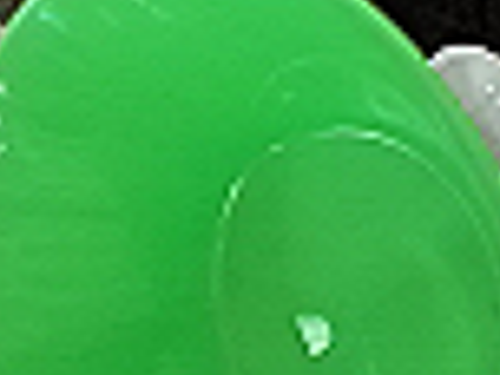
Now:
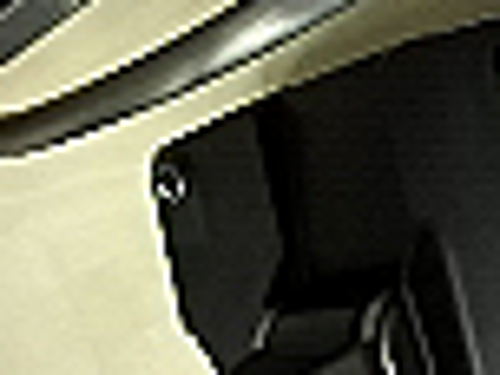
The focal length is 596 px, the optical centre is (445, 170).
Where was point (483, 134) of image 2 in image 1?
out of view
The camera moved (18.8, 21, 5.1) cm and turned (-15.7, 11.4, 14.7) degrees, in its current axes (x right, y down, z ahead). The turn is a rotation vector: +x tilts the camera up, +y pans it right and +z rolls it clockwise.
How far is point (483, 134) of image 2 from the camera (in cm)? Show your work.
Match in image 1: out of view, so can't triangulate
Estimated depth: about 57.6 cm
